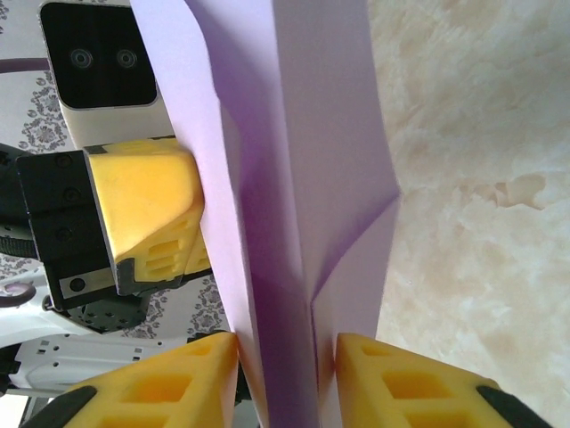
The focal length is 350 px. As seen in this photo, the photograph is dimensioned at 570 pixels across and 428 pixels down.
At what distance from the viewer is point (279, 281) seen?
0.244ft

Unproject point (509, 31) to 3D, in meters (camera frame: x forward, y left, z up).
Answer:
(0.315, -0.205, 0.169)

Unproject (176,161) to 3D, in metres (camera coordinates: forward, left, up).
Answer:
(0.097, 0.030, 0.016)

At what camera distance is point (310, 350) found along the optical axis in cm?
7.8

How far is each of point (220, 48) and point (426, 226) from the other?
321 millimetres

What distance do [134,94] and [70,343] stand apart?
0.37 meters

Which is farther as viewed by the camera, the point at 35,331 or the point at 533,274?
the point at 35,331

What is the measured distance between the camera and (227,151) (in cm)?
6.9

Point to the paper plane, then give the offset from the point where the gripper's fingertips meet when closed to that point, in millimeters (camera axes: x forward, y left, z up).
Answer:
(303, 178), offset (-27, -3, 43)

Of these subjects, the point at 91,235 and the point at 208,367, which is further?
the point at 91,235

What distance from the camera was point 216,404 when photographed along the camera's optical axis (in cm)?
6.7

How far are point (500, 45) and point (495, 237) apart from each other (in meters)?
0.18

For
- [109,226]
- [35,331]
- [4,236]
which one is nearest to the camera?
[109,226]

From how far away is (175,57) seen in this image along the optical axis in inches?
3.27

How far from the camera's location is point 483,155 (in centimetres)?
30.4

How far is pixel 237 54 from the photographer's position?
0.206 ft

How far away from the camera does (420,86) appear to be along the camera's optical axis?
416 mm

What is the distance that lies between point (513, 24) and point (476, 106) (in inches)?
2.99
